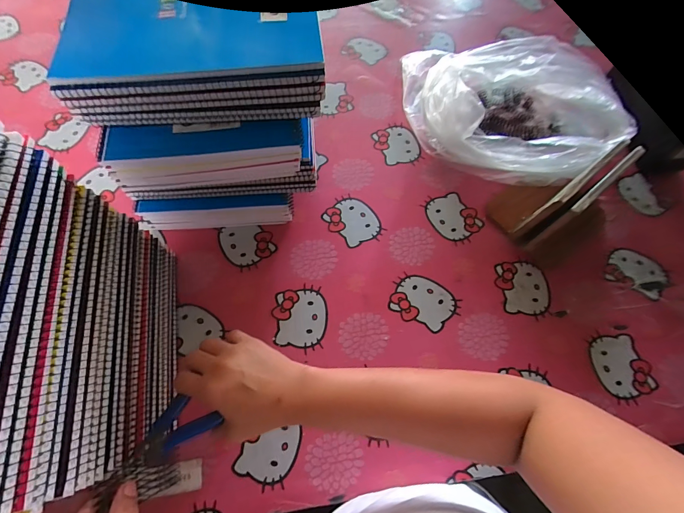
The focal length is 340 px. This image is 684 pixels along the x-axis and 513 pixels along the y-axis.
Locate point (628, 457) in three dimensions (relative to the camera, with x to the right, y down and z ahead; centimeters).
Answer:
(18.0, 12.6, 21.4)

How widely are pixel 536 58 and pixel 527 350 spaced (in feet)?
1.57

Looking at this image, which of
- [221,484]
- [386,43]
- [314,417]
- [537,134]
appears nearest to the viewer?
[314,417]

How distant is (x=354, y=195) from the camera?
0.54 metres

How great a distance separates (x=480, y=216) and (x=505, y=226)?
0.129 feet

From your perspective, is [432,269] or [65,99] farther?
[432,269]

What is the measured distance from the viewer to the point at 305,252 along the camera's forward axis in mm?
503

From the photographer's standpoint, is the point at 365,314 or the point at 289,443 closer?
the point at 289,443

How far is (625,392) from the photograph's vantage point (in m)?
0.44

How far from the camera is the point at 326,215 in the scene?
527 millimetres

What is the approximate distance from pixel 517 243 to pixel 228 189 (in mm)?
422

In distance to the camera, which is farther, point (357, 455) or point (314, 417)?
point (357, 455)

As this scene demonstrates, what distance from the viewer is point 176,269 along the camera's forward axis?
48.3 cm

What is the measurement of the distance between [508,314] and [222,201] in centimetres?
43.3

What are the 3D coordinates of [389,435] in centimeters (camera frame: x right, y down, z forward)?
(4.2, 15.9, 30.2)

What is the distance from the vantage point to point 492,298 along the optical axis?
0.48 meters

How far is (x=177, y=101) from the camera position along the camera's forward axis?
33.4 cm

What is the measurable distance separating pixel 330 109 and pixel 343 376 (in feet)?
1.56

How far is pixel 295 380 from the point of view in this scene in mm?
312

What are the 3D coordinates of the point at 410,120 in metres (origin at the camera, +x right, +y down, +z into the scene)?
(0.116, -0.232, 0.581)

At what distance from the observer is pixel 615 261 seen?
0.51m

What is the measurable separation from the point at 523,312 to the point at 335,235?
0.952 ft

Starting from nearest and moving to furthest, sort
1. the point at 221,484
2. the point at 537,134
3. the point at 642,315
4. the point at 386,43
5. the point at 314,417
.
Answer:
the point at 314,417 < the point at 221,484 < the point at 642,315 < the point at 537,134 < the point at 386,43
